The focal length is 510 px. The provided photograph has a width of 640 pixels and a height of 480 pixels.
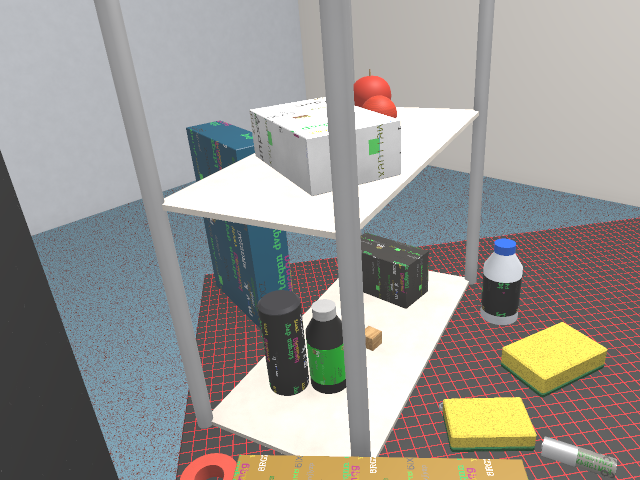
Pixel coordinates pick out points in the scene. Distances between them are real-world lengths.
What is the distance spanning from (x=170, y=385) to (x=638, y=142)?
9.297ft

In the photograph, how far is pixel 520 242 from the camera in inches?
39.85

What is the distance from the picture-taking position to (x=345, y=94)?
1.178 feet

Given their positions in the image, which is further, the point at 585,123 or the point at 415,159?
the point at 585,123

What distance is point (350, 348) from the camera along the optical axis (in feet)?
1.496

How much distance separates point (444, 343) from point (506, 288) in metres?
0.121

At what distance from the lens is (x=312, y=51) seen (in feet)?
14.830

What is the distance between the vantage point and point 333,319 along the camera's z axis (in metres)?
0.636

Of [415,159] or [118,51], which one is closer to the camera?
[118,51]

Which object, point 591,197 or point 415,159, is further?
point 591,197

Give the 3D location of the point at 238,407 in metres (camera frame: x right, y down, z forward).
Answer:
(-0.104, 0.215, 0.658)

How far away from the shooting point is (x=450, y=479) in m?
0.478

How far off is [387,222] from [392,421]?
2.585 m

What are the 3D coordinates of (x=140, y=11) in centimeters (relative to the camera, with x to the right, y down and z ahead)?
(-122.9, -156.5, 351.9)

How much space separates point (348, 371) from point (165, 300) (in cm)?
222.0

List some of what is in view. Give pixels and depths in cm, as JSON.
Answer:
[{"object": "box", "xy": [393, 270], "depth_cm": 81.2}, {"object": "sponge", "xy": [553, 358], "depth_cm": 65.7}]

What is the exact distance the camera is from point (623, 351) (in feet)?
2.316

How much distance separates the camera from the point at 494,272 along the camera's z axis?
2.457 feet
